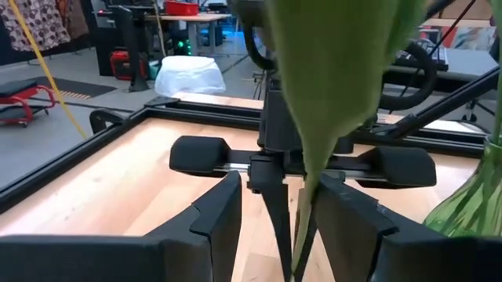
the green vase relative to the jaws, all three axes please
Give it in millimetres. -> The move is 202 mm to the right, 98 mm down and 115 mm forward.
